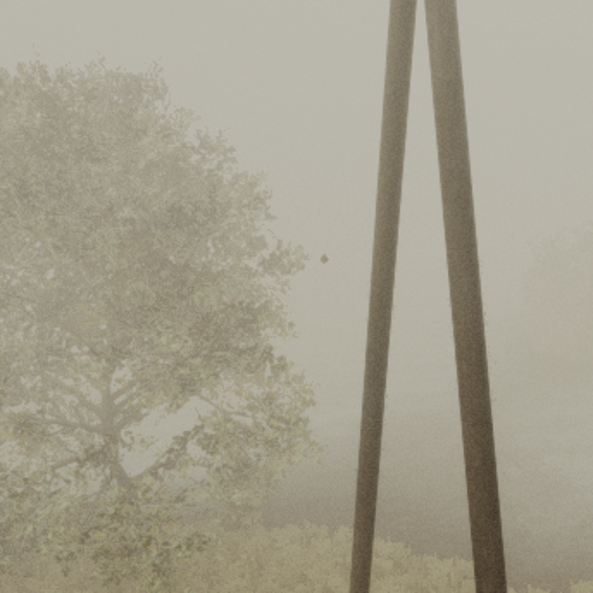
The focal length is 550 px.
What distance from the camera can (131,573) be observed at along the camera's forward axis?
1149 cm

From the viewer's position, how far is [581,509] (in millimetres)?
13646

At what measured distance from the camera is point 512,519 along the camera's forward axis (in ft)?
44.6

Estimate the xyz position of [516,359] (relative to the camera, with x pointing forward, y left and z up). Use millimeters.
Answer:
(27512, -11561, -3324)

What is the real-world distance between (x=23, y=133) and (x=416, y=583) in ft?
38.8

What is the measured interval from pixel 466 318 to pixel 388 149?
65.4 inches

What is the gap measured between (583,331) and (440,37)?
26987 millimetres

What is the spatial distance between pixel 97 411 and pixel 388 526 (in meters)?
7.77

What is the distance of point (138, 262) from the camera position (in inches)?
413

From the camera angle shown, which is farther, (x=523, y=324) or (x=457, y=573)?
(x=523, y=324)

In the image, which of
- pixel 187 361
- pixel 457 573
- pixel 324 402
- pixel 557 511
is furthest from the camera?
pixel 324 402

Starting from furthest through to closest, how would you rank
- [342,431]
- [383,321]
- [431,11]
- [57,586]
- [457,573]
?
[342,431] → [57,586] → [457,573] → [383,321] → [431,11]

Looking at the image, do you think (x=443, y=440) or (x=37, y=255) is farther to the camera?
(x=443, y=440)

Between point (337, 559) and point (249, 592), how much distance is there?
2.30 meters

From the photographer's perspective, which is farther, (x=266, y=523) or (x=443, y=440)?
(x=443, y=440)

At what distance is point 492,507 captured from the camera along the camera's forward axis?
4.20m

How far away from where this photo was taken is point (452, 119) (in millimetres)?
3995

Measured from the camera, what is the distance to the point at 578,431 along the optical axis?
18.3m

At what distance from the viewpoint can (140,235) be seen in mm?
10836

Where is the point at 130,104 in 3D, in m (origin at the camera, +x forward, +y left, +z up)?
(11.88, 3.28, 3.87)

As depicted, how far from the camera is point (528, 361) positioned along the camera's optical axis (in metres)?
27.0

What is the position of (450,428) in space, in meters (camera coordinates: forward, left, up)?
(19.88, -5.84, -4.96)

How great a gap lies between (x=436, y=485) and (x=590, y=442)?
5975 mm
